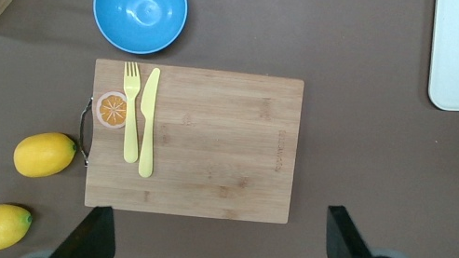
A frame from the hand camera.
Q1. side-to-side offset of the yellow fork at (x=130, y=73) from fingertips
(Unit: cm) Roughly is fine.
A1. 17 centimeters to the left, approximately.

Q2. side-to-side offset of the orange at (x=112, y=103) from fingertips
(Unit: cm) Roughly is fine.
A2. 20 centimeters to the left, approximately.

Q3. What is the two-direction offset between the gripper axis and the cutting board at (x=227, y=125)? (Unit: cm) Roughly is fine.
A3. It's 2 centimeters to the left and 5 centimeters down.

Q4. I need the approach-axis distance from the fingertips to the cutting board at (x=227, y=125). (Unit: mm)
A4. Still 409 millimeters.

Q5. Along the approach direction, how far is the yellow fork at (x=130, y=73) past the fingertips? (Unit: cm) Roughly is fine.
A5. 40 centimeters in the pointing direction.

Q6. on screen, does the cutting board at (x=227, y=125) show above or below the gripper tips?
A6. The cutting board at (x=227, y=125) appears above the gripper tips in the 2D image.

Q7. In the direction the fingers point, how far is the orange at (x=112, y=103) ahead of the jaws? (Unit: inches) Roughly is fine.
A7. 16 inches.

